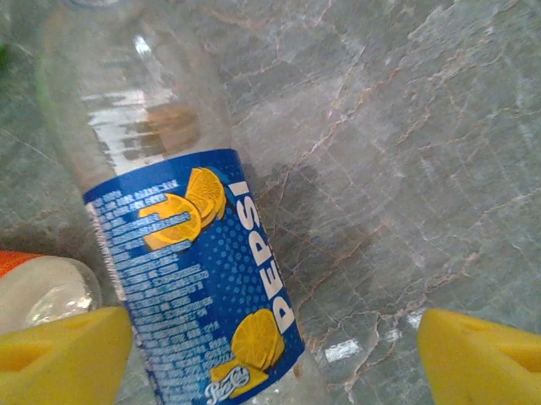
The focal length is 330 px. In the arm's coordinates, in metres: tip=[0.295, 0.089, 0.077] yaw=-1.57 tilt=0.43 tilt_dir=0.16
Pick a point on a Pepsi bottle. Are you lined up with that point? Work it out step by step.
Pepsi bottle: pixel (199, 278)
Where the gripper would land: (284, 270)
Error right in the image ≈ -0.021 m
Error up in the image ≈ 0.013 m (measured parallel to the ground, though from here the point appears below the landing spot)
Image right, in the arm's axes = (cos(yaw), sin(yaw)) = (cos(-1.57), sin(-1.57)) = (0.001, -1.000)
Image up, in the arm's axes = (-sin(yaw), cos(yaw)) = (1.000, 0.001)
Move = error right × image right + error up × image up = -0.021 × (0.001, -1.000) + 0.013 × (1.000, 0.001) = (0.013, 0.021) m
Target = tip + move = (0.295, 0.089) + (0.013, 0.021) = (0.308, 0.110) m
Distance to move = √(0.013² + 0.021²) = 0.025 m
Lined up (within 0.02 m)? 0.025 ≥ 0.02, so no
